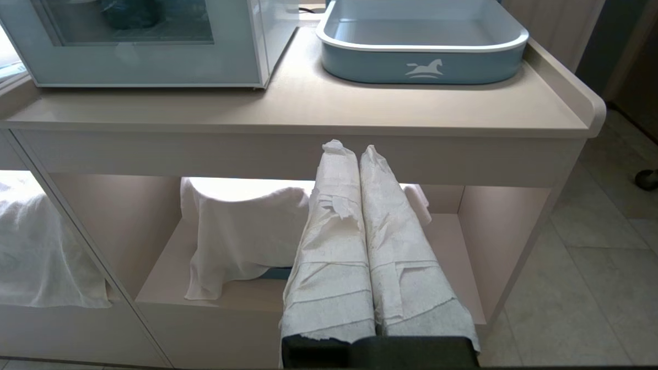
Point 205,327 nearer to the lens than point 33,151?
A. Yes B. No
B
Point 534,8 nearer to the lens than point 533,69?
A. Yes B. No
B
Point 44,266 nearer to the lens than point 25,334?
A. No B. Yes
B
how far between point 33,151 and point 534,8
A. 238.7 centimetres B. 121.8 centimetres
B
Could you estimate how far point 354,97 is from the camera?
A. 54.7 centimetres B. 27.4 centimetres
A
